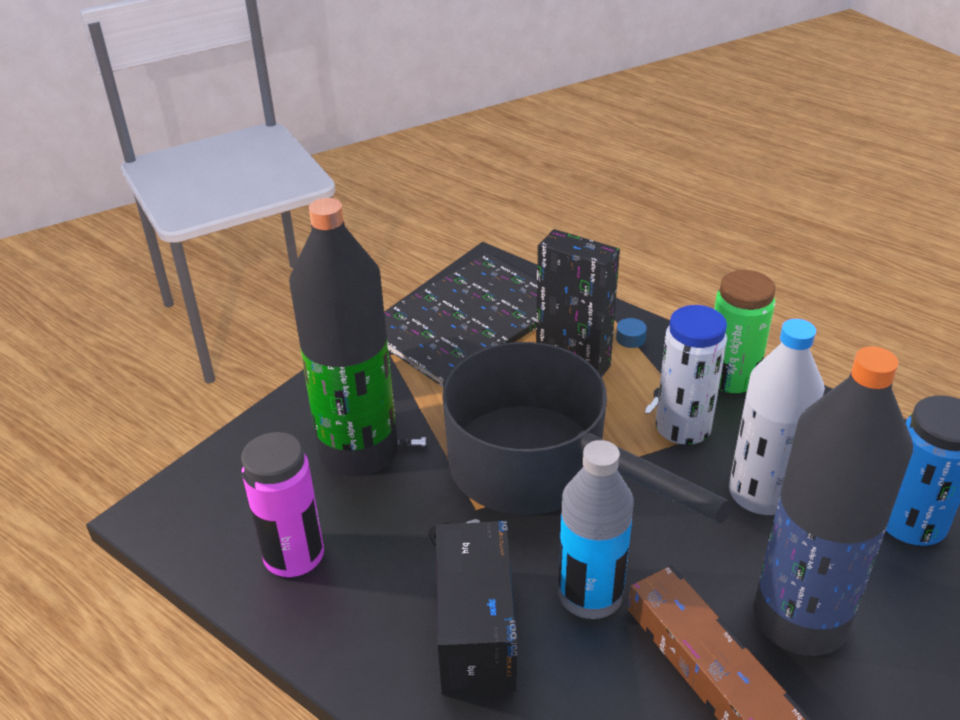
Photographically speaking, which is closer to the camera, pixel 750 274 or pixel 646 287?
pixel 750 274

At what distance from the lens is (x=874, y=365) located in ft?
2.469

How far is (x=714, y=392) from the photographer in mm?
1088

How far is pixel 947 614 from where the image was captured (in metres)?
0.954

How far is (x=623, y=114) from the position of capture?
12.346 ft

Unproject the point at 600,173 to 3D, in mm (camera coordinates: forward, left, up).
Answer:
(3436, -404, 625)

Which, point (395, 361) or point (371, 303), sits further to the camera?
point (395, 361)

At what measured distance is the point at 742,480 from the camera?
104.3 centimetres

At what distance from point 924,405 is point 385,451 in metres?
0.541

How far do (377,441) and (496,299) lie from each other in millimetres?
320

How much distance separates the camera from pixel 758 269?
2990 mm

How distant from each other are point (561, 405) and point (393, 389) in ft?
0.665

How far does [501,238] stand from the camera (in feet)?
10.316

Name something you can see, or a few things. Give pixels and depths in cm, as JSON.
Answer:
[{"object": "bottle", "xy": [344, 346], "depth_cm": 99.1}, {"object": "jar", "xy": [690, 374], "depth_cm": 106.1}]

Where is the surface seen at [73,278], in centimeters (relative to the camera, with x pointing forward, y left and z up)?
(302.8, 120.1, 24.1)

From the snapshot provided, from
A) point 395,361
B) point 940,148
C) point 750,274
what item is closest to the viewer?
point 750,274

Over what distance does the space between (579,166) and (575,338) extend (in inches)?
93.82

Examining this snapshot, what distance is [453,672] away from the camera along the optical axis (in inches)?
34.61
